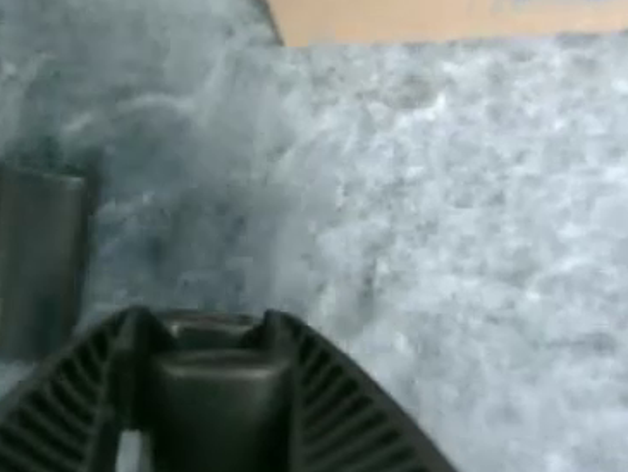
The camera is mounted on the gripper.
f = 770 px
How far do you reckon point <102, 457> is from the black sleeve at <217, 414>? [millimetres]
Around 16 mm.

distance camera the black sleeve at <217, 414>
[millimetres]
Around 103 mm.

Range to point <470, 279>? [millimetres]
Around 135 mm.

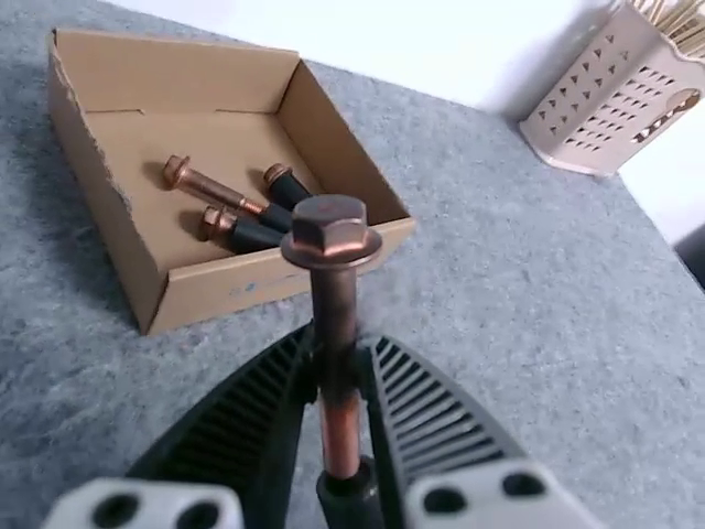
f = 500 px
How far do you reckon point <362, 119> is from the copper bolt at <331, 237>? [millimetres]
Around 359 mm.

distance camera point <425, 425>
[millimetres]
Around 90 mm.

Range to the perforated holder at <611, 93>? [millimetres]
Around 498 mm.

